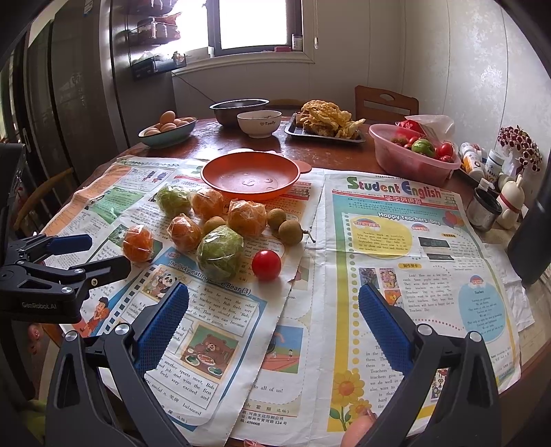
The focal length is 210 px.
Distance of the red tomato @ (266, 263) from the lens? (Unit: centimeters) Looking through the camera, the red tomato @ (266, 263) is about 18.3 centimeters away.
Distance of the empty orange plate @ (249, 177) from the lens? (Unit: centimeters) Looking through the camera, the empty orange plate @ (249, 177) is about 33.6 centimeters away.
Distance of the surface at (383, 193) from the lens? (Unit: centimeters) Looking through the camera, the surface at (383, 193) is about 30.1 centimeters away.
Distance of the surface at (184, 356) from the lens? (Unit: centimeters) Looking through the camera, the surface at (184, 356) is about 13.6 centimeters away.
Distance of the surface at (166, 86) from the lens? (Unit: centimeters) Looking through the camera, the surface at (166, 86) is about 95.2 centimeters away.
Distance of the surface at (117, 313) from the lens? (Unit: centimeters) Looking through the camera, the surface at (117, 313) is about 15.7 centimeters away.
